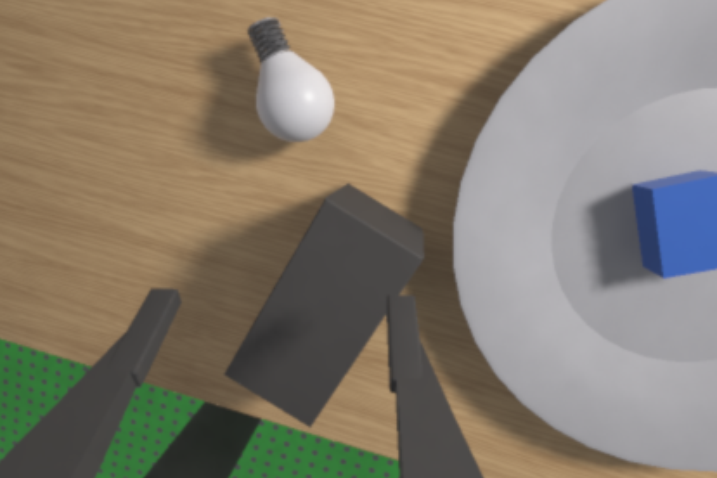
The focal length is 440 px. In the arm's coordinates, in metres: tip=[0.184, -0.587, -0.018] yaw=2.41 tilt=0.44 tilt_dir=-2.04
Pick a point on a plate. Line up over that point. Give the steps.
Plate: pixel (575, 234)
Where the gripper would land: (308, 267)
Gap right in the image ≈ 0.126 m
Gap up in the image ≈ 0.008 m
Image right, in the arm's axes = (cos(yaw), sin(yaw)) = (cos(2.41), sin(2.41)) = (-0.744, 0.668)
Image up, in the arm's axes = (-sin(yaw), cos(yaw)) = (-0.668, -0.744)
Move = gap right × image right + gap up × image up = 0.126 × (-0.744, 0.668) + 0.008 × (-0.668, -0.744) = (-0.099, 0.078) m
New position = tip + move = (0.184, -0.587) + (-0.099, 0.078) = (0.085, -0.509) m
Length of the move = √((-0.099)² + 0.078²) = 0.126 m
Already lined up (within 0.02 m)? 0.126 ≥ 0.02, so no
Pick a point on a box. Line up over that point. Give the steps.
Box: pixel (328, 303)
Where the gripper would land: (308, 267)
Gap right in the image ≈ 0.008 m
Gap up in the image ≈ -0.015 m
Image right, in the arm's axes = (cos(yaw), sin(yaw)) = (cos(2.41), sin(2.41)) = (-0.744, 0.668)
Image up, in the arm's axes = (-sin(yaw), cos(yaw)) = (-0.668, -0.744)
Move = gap right × image right + gap up × image up = 0.008 × (-0.744, 0.668) + (-0.015) × (-0.668, -0.744) = (0.004, 0.017) m
New position = tip + move = (0.184, -0.587) + (0.004, 0.017) = (0.188, -0.570) m
Length of the move = √(0.004² + 0.017²) = 0.017 m
Already lined up (within 0.02 m)? 0.017 < 0.02, so yes
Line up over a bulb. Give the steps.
Bulb: pixel (288, 87)
Where the gripper would land: (308, 267)
Gap right in the image ≈ -0.016 m
Gap up in the image ≈ 0.076 m
Image right, in the arm's axes = (cos(yaw), sin(yaw)) = (cos(2.41), sin(2.41)) = (-0.744, 0.668)
Image up, in the arm's axes = (-sin(yaw), cos(yaw)) = (-0.668, -0.744)
Move = gap right × image right + gap up × image up = -0.016 × (-0.744, 0.668) + 0.076 × (-0.668, -0.744) = (-0.039, -0.067) m
New position = tip + move = (0.184, -0.587) + (-0.039, -0.067) = (0.145, -0.654) m
Length of the move = √((-0.039)² + (-0.067)²) = 0.078 m
Already lined up (within 0.02 m)? 0.078 ≥ 0.02, so no
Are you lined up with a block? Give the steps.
Block: pixel (684, 224)
Where the gripper would land: (308, 267)
Gap right in the image ≈ 0.165 m
Gap up in the image ≈ 0.019 m
Image right, in the arm's axes = (cos(yaw), sin(yaw)) = (cos(2.41), sin(2.41)) = (-0.744, 0.668)
Image up, in the arm's axes = (-sin(yaw), cos(yaw)) = (-0.668, -0.744)
Move = gap right × image right + gap up × image up = 0.165 × (-0.744, 0.668) + 0.019 × (-0.668, -0.744) = (-0.135, 0.096) m
New position = tip + move = (0.184, -0.587) + (-0.135, 0.096) = (0.049, -0.491) m
Length of the move = √((-0.135)² + 0.096²) = 0.166 m
Lined up (within 0.02 m)? 0.166 ≥ 0.02, so no
